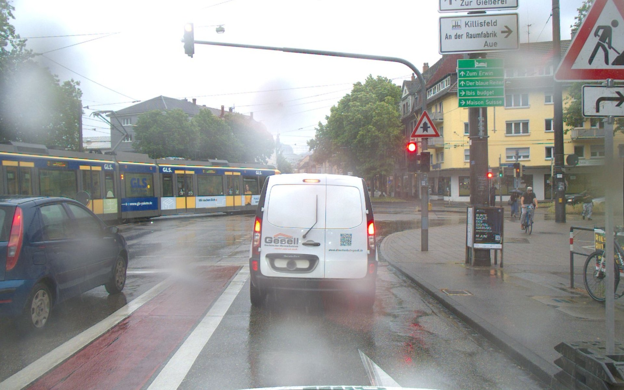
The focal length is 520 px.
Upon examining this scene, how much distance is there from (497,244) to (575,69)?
8.29m

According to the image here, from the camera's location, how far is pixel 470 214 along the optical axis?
39.5 feet

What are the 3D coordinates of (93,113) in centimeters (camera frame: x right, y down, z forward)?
(-1138, -381, 2671)

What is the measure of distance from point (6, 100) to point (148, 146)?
33.1 meters

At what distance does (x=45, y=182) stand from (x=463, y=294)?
5809 mm

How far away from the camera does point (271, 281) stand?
22.1 ft

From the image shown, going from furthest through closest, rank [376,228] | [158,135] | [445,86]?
[158,135]
[445,86]
[376,228]

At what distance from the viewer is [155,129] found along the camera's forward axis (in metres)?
75.4

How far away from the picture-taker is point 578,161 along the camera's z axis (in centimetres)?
5306

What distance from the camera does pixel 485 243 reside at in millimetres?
11586

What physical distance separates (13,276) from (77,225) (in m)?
1.39

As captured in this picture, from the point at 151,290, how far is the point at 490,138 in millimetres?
7725

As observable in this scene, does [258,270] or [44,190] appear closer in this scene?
[44,190]

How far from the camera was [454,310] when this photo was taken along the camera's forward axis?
6.81 m

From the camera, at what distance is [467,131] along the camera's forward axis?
38.6ft

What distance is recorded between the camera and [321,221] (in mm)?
6818

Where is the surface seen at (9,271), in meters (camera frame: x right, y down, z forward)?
(-3.14, 0.78, 5.36)

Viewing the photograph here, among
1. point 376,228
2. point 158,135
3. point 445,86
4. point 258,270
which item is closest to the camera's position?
point 258,270

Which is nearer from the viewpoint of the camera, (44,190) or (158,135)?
(44,190)

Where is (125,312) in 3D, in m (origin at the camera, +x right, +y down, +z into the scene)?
(-2.48, 1.49, 6.80)

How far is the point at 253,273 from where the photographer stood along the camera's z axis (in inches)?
266

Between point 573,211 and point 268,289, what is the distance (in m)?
32.0

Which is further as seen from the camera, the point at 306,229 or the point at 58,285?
the point at 306,229
